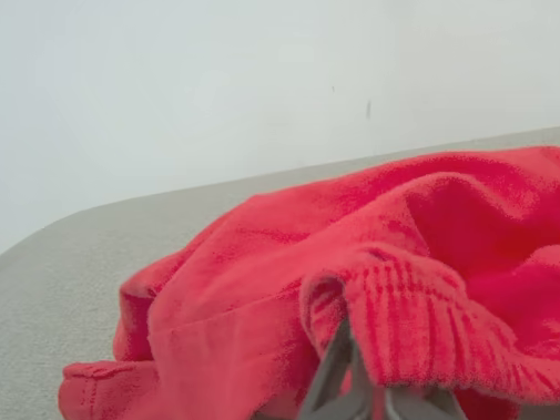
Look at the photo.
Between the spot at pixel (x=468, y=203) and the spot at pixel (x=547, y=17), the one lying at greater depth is the spot at pixel (x=547, y=17).
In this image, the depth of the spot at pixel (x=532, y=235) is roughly 14 centimetres.
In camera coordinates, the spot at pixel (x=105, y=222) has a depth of 64 centimetres.
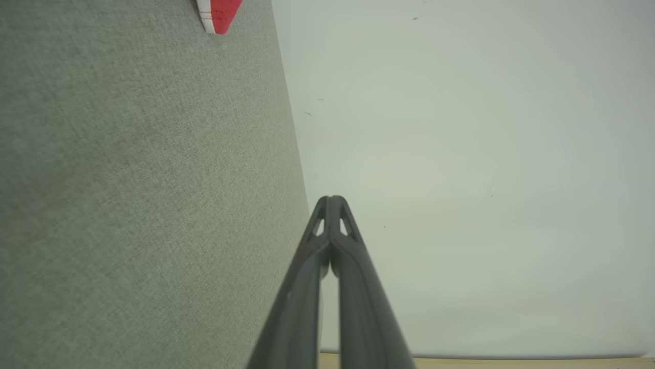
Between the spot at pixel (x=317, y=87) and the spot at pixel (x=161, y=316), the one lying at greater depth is the spot at pixel (x=317, y=87).
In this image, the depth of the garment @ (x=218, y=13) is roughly 18 centimetres.
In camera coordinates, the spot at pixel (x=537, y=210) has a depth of 63 centimetres.
